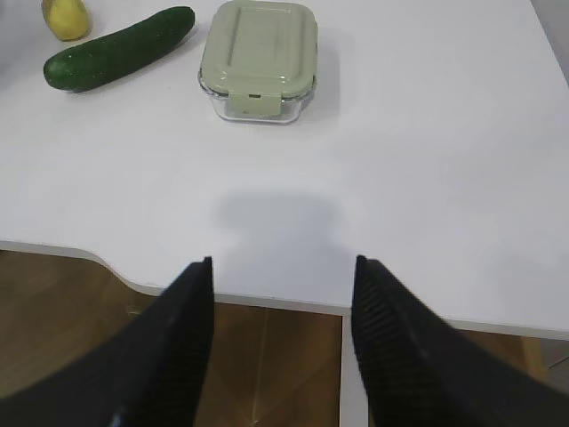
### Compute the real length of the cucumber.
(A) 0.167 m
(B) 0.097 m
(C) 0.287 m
A

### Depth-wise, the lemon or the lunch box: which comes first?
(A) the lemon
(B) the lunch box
B

